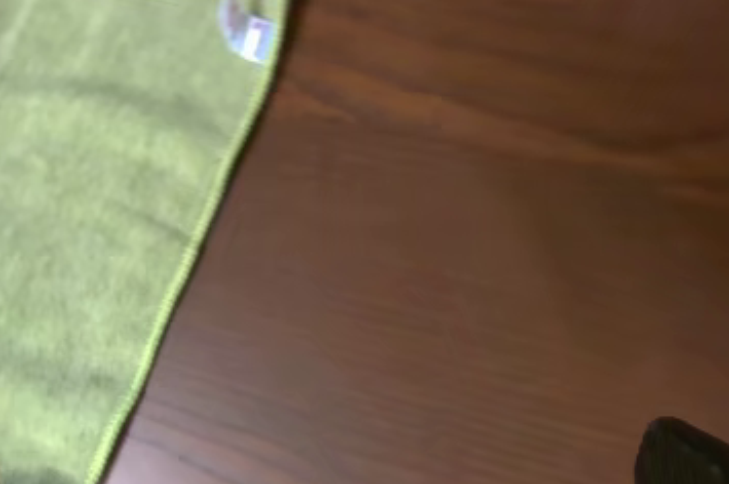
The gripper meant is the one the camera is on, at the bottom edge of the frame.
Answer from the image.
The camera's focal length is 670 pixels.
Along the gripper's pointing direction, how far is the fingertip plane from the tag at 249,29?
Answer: About 10.6 in.
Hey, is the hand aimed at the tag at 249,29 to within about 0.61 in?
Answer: No.
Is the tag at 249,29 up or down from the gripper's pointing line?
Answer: Up.
